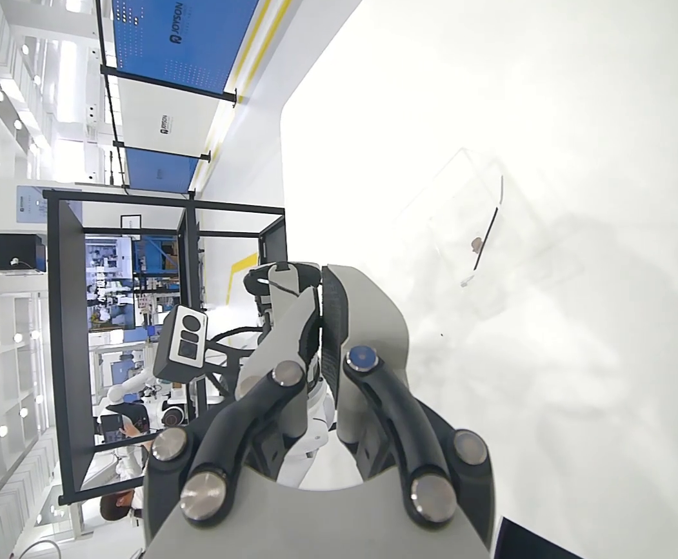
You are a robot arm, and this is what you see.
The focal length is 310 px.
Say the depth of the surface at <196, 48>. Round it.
Approx. 2.9 m
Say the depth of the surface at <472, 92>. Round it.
Approx. 0.3 m
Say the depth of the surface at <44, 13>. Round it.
Approx. 3.3 m
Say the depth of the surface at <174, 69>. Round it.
Approx. 3.1 m
